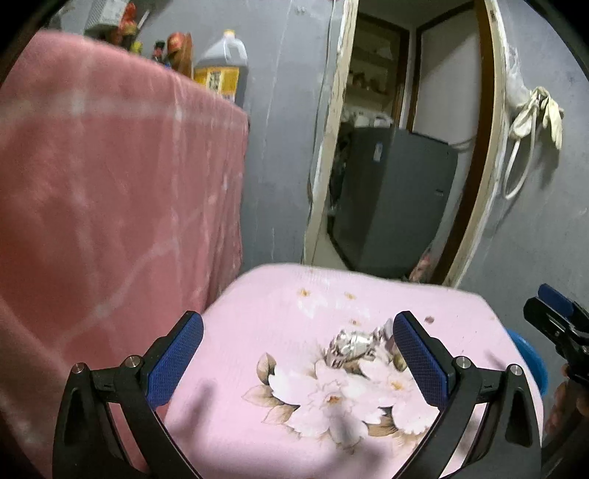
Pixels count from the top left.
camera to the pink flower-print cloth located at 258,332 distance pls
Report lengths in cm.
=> 22.2
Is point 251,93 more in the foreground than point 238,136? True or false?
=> False
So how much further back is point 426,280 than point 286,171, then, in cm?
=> 47.3
